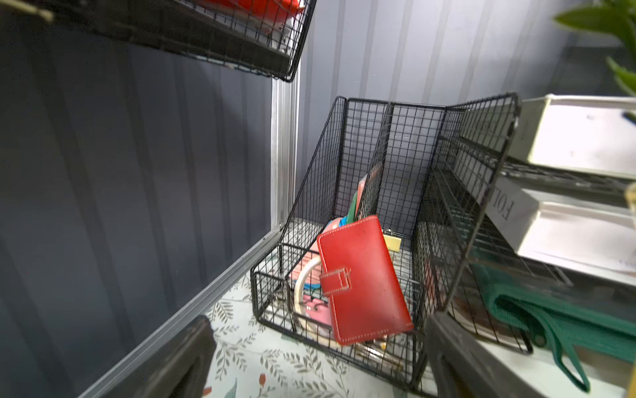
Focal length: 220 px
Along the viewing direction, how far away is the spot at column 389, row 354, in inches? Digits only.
9.4
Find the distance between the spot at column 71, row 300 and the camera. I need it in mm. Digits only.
207
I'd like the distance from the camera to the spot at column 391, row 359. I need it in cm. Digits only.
23.7
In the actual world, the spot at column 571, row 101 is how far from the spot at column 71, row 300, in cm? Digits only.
42.9
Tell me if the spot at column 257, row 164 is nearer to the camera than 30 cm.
No.
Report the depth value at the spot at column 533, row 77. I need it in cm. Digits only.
35.1
